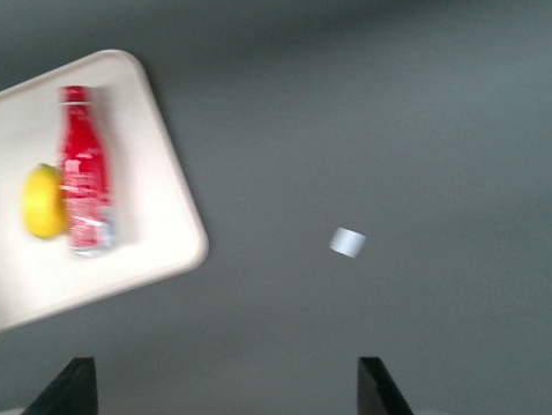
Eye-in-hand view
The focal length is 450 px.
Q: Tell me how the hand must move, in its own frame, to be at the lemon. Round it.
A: left: 22 cm / up: 2 cm / forward: 34 cm
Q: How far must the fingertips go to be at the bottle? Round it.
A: 39 cm
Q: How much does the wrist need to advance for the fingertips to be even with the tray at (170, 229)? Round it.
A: 38 cm
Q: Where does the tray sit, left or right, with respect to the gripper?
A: left
